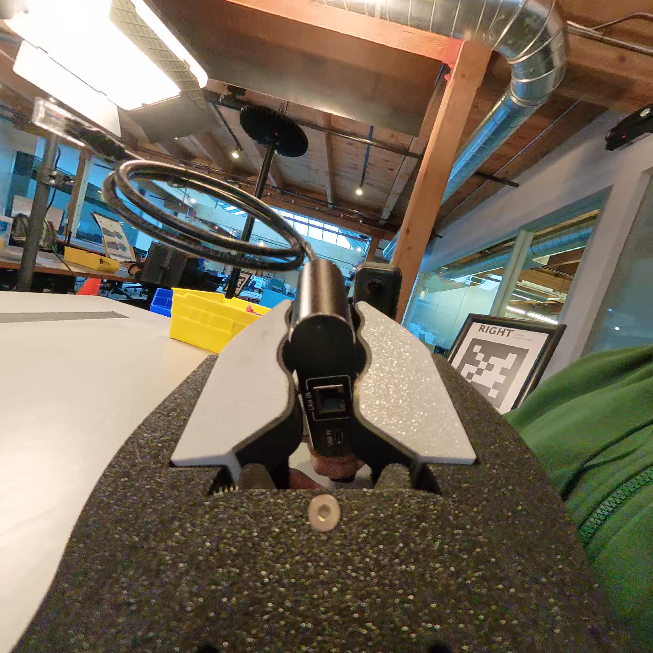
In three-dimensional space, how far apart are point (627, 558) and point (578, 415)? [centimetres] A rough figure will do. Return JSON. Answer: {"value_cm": 13}
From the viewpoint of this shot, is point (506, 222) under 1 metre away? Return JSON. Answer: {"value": false}
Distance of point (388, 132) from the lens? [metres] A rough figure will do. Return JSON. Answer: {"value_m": 3.62}
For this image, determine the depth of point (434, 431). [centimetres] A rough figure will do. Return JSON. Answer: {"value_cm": 7}
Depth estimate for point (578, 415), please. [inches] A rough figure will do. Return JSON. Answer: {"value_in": 10}
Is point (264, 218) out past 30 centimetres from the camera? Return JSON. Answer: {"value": false}
